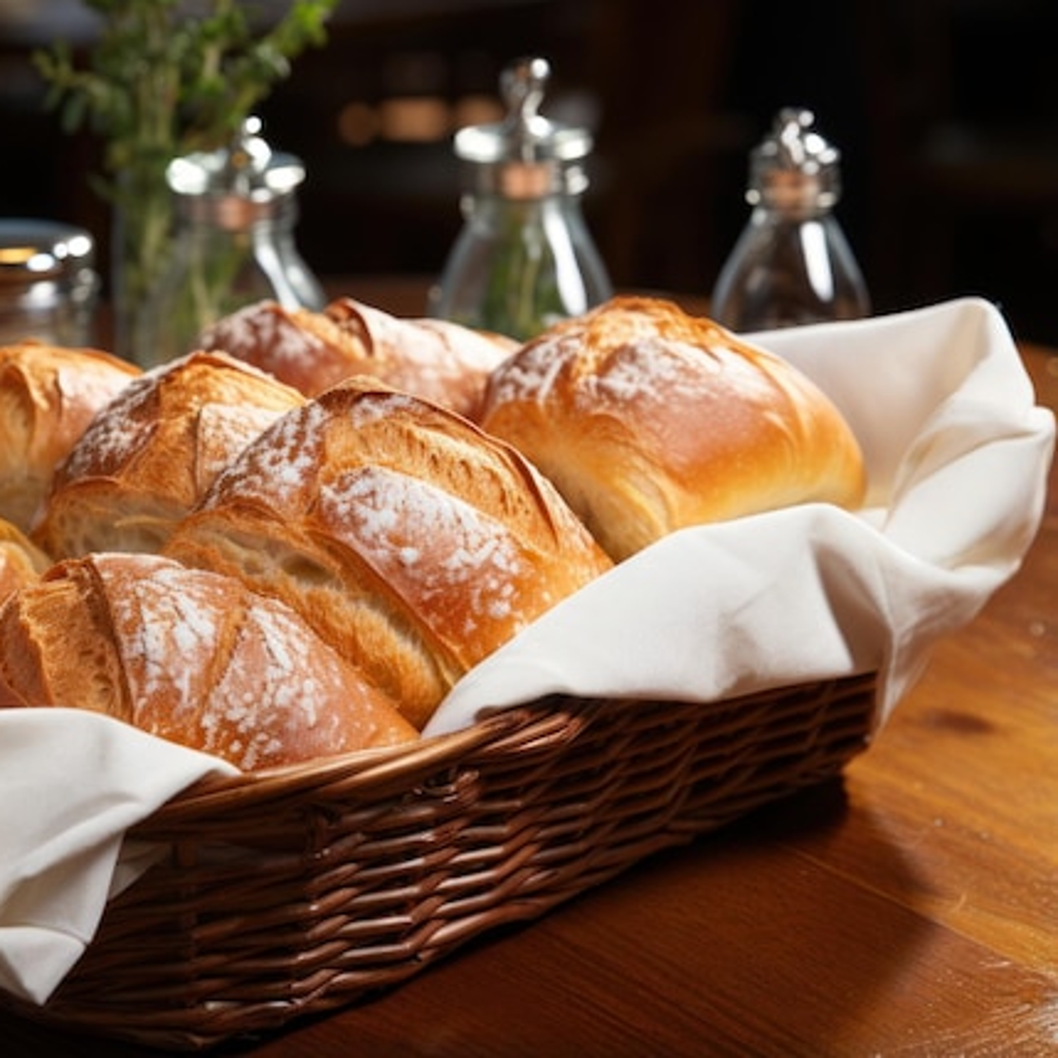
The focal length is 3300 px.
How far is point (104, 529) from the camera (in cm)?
98.4
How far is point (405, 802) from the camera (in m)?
0.837
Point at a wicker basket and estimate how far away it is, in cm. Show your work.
Position in the image: (422, 854)
Opposite edges: (16, 1002), (874, 691)
Size in the image = sqrt((874 - 16)^2 + (1002 - 691)^2) = 913 px
Physical size ≈ 23.4 cm
Distance = focal length * physical size / size in the image = 3300 * 23.4 / 913 = 84.6 cm
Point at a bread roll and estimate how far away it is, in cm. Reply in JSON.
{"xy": [171, 664], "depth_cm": 83.1}
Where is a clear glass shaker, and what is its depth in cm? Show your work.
Position in the image: (521, 220)
Opposite edges: (514, 336), (533, 57)
Size in the image = sqrt((533 - 514)^2 + (336 - 57)^2) = 280 px
Physical size ≈ 10.9 cm
Distance = focal length * physical size / size in the image = 3300 * 10.9 / 280 = 128.5 cm
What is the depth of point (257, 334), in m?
1.100
